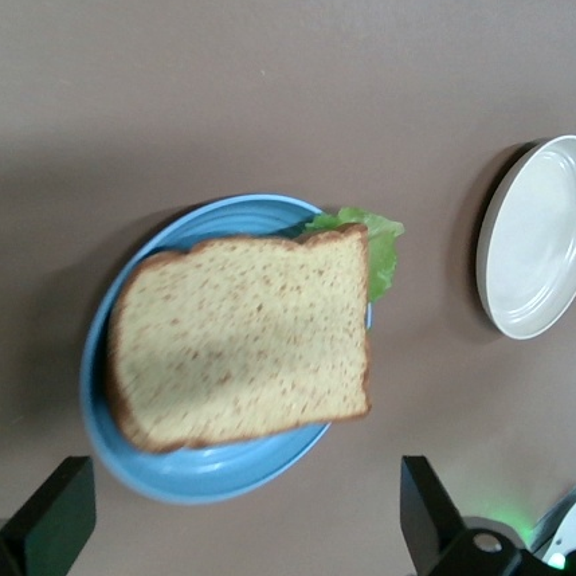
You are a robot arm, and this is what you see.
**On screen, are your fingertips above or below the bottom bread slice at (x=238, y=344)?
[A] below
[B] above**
A

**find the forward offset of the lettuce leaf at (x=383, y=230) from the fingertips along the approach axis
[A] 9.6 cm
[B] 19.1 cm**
B

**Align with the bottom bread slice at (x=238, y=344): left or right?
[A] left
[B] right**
A

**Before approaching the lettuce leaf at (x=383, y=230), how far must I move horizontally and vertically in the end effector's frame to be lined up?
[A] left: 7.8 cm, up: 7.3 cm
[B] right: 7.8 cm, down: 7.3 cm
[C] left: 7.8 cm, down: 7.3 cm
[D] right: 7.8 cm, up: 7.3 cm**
D

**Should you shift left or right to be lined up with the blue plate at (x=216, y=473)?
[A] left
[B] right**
A

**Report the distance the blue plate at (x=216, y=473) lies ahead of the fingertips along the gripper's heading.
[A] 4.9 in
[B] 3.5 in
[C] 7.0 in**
C

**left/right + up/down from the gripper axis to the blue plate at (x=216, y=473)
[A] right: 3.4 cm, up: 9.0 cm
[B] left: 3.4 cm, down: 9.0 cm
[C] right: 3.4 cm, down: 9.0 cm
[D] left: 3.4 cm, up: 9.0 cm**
B

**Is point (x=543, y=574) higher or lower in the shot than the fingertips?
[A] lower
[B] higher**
A

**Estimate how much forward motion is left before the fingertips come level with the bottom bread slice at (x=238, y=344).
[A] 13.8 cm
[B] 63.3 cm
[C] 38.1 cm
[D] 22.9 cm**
A

